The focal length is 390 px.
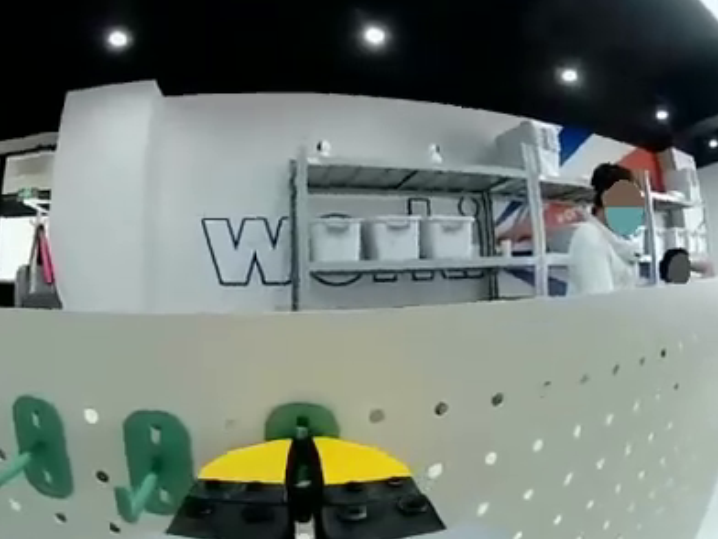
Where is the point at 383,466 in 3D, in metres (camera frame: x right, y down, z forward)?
(0.008, 0.053, 0.096)

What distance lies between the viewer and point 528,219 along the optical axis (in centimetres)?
289.0

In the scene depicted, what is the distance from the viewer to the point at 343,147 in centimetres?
271.4

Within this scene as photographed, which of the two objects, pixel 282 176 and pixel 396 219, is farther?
pixel 282 176

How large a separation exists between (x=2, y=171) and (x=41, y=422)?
401.7cm

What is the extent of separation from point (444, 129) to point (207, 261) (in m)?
2.080

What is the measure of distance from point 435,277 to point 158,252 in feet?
6.353

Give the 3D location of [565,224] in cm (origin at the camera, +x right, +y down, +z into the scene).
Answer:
(176.5, -35.8, 294.8)

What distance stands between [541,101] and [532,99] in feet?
0.391

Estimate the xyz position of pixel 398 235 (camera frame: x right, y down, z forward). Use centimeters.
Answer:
(21.9, -18.5, 213.6)

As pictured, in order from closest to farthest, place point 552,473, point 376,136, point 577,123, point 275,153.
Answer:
1. point 552,473
2. point 275,153
3. point 376,136
4. point 577,123

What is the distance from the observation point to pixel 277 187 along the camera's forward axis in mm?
2576

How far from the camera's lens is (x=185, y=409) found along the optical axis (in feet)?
0.380

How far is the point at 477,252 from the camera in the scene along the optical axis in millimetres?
2931

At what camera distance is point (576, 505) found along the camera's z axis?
0.154m

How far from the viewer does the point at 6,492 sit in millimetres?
93

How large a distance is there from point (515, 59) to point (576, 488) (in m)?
3.351

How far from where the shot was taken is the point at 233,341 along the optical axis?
0.121 metres

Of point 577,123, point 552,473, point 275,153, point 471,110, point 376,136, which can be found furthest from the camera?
point 577,123

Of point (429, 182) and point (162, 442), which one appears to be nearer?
point (162, 442)

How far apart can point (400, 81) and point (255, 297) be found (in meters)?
2.028

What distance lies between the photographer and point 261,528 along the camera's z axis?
0.067 meters

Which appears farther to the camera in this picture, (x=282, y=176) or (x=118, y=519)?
(x=282, y=176)
